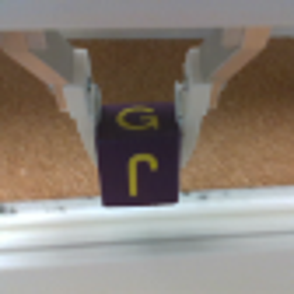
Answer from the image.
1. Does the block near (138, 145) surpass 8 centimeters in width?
Nope.
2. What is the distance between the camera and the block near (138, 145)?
Roughly 15.4 centimeters.
